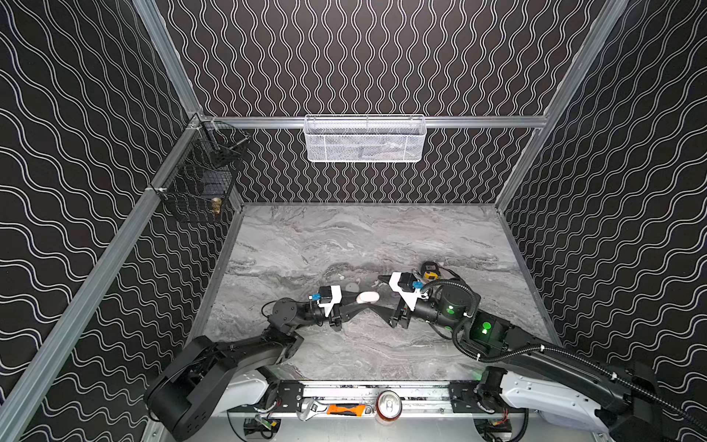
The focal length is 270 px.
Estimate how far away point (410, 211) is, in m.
1.209
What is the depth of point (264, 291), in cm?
97.6
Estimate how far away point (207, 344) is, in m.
0.471
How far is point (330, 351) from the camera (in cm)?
84.4
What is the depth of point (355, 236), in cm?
112.5
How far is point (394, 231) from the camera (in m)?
1.142
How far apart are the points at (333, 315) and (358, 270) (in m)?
0.382
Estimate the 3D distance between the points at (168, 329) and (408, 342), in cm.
72.4
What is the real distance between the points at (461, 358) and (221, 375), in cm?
68.0
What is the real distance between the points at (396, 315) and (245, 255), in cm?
71.0
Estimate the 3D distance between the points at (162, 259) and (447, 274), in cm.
91.9
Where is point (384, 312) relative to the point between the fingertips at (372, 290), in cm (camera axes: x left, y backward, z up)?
-2.2, 6.2, -3.5
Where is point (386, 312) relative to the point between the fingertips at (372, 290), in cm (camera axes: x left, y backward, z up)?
-2.6, 6.4, -3.4
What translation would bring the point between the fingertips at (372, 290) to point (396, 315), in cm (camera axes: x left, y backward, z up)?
-4.5, 7.7, -3.7
